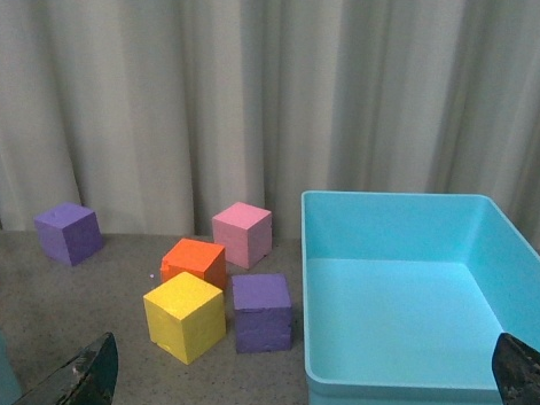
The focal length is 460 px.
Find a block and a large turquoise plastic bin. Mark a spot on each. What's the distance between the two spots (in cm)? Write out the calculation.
Block: at (185, 309), depth ≈ 44.8 cm
Large turquoise plastic bin: at (416, 278), depth ≈ 59.7 cm
Gap in the image plane ≈ 28.0 cm
Depth gap = 59.7 - 44.8 = 14.9 cm
Total distance = √(gap in the image plane² + depth gap²) = √(28.0² + 14.9²) = 31.7 cm
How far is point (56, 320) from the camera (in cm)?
53.5
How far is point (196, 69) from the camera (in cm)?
62.0
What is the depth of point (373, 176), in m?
0.708
